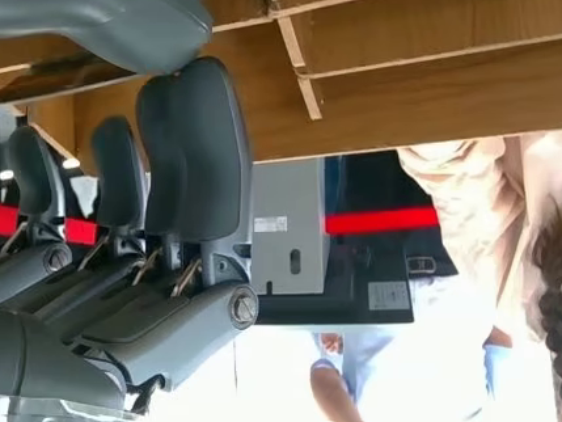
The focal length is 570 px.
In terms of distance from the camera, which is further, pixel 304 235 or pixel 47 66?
pixel 304 235

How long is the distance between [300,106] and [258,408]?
3.413 metres

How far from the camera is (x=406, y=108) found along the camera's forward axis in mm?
185

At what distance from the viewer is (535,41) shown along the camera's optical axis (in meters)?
0.156

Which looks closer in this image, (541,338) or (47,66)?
(47,66)

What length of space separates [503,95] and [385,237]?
43.73 inches

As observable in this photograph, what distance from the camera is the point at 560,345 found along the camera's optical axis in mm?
772

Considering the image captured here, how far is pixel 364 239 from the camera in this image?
126.2 centimetres

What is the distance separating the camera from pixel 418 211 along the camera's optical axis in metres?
1.238

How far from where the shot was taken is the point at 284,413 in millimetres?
3356

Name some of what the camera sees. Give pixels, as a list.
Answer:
- thin glossy room key card (56, 80)

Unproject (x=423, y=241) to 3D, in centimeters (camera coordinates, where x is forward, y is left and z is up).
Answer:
(124.9, -29.4, -6.4)

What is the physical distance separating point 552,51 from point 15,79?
163 millimetres

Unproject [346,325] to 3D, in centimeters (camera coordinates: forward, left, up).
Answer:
(103.7, -11.1, -20.3)

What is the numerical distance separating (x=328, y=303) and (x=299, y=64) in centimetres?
91.7

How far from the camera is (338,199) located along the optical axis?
1.301 metres

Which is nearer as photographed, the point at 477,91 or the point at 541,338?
the point at 477,91

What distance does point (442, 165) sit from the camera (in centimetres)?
70.5
